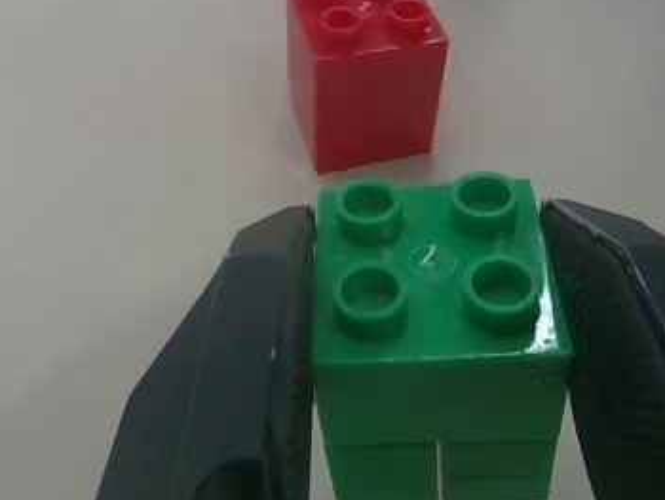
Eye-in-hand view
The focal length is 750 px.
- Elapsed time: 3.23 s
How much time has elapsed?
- The elapsed time is 3.23 seconds.
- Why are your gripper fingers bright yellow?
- They aren't yellow; they're dark grey or black.
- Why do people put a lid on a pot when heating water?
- A lid traps heat and steam, so the water boils faster.
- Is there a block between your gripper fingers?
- Yes, there is.
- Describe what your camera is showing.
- Two dark gripper fingers are on either side of a green toy brick with more green bricks beneath it, and a red brick sits beyond on a pale surface.
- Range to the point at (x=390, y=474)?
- Roughly 4.1 inches
